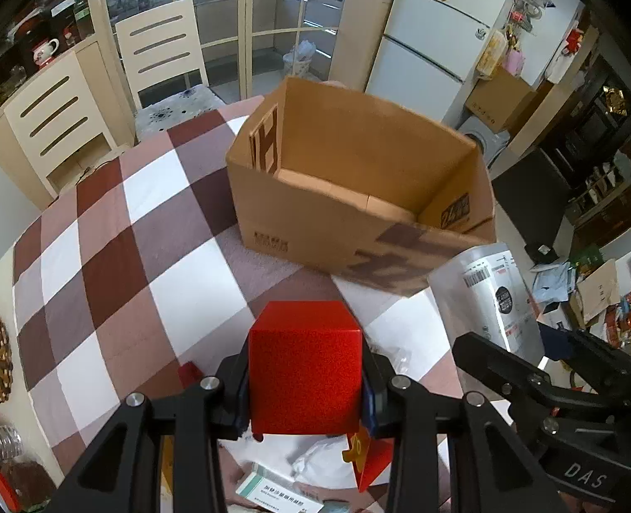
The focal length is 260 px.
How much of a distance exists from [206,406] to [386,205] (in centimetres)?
36.2

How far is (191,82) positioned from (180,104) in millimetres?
356

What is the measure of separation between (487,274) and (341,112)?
0.233 m

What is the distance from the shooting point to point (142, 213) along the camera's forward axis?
31.3cm

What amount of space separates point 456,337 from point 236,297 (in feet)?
0.798

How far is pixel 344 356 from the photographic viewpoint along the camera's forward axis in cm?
8.0

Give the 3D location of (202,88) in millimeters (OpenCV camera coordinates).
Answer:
(-516, -794, 925)

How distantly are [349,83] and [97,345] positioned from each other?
1924 mm

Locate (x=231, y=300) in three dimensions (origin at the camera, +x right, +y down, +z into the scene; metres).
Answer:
(-0.098, 0.051, 0.288)

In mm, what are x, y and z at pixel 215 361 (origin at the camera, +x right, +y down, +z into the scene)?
(-113, 118, 256)

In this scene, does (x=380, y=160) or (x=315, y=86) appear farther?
(x=380, y=160)

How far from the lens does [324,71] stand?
164.2cm

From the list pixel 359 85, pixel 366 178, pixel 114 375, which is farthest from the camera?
pixel 359 85

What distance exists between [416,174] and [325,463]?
0.353m

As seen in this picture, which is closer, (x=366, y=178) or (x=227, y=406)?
(x=227, y=406)

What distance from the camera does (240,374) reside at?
7.9 centimetres

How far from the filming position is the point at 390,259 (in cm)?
22.7

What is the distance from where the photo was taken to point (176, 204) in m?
0.327

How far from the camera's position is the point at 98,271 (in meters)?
0.267

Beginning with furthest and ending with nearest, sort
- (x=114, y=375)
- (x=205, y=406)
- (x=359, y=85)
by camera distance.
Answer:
(x=359, y=85) → (x=114, y=375) → (x=205, y=406)

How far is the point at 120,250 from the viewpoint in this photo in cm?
28.6

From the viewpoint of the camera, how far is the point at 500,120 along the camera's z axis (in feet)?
3.399

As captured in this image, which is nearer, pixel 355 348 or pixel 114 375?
pixel 355 348
